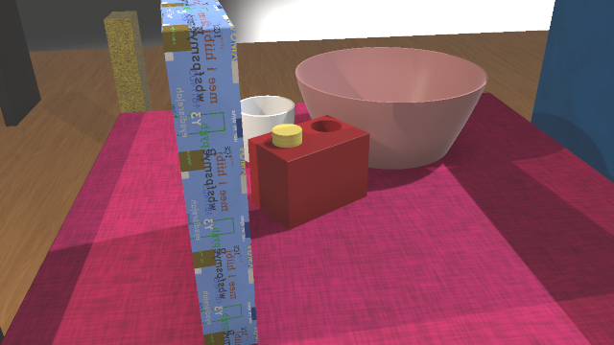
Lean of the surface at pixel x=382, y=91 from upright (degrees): 22
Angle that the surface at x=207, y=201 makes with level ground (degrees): 90
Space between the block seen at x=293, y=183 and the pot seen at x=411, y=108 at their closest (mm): 12
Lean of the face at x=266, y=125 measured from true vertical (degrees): 3
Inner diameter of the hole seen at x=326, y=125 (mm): 35
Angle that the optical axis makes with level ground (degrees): 27
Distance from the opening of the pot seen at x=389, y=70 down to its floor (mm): 96
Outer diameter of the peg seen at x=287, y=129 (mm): 31
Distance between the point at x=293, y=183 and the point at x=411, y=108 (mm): 167
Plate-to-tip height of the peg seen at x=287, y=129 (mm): 13
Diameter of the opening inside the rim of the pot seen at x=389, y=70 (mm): 242
